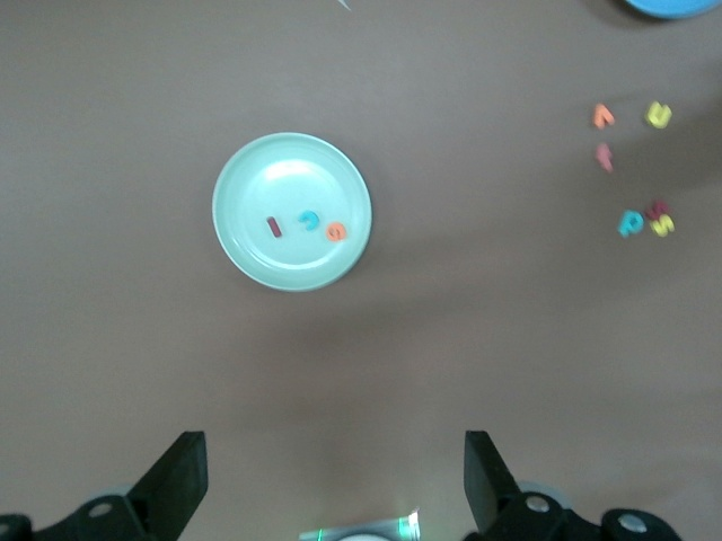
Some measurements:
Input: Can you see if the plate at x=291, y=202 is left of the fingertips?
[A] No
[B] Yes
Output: B
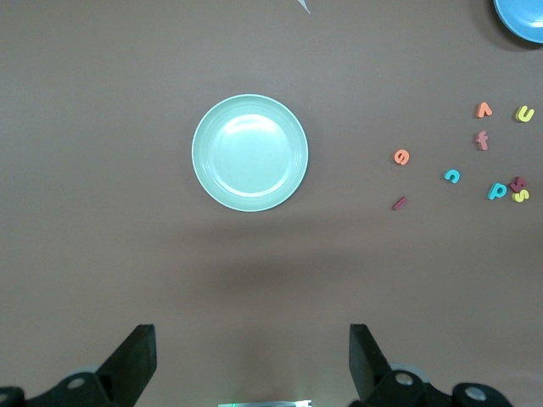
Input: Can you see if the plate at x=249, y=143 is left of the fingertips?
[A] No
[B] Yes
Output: B
